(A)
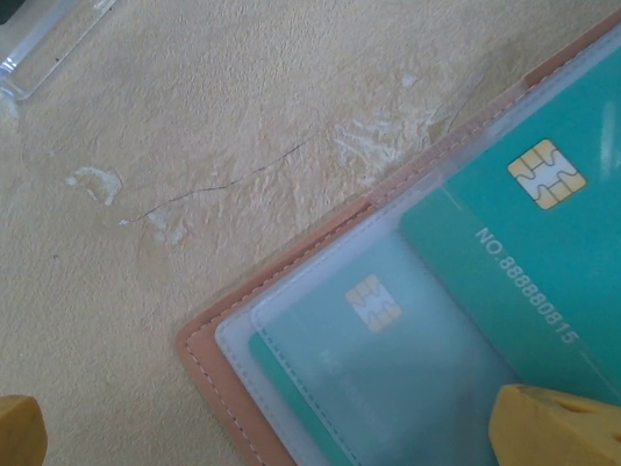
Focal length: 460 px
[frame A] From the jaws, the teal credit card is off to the right as seen in the photo.
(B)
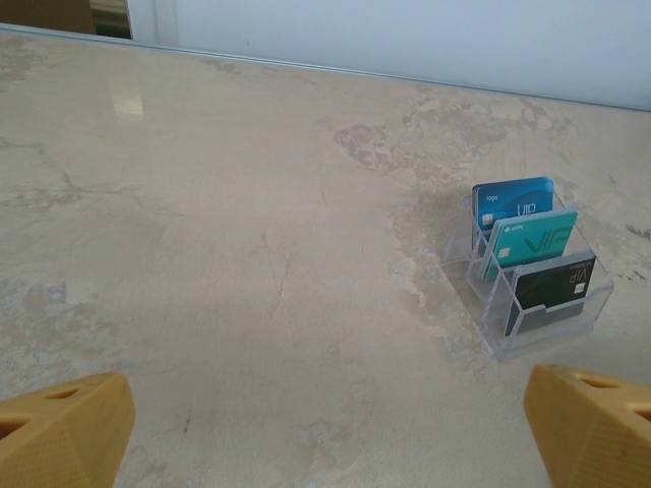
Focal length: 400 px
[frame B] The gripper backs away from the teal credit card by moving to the left.
